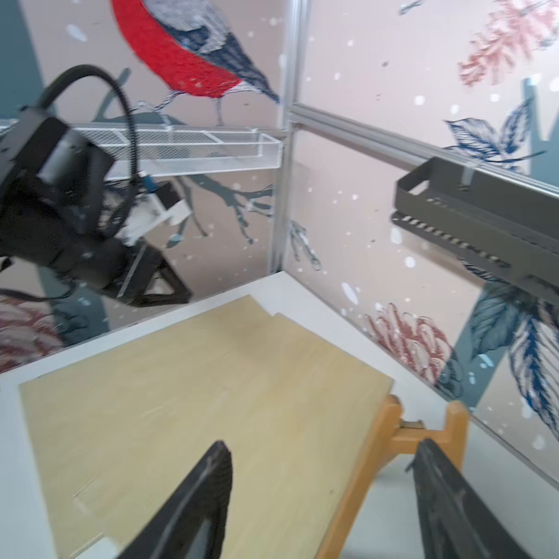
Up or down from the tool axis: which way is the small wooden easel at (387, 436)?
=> down
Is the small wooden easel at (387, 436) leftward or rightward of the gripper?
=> right
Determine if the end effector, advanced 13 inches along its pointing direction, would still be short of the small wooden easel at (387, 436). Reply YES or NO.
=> NO
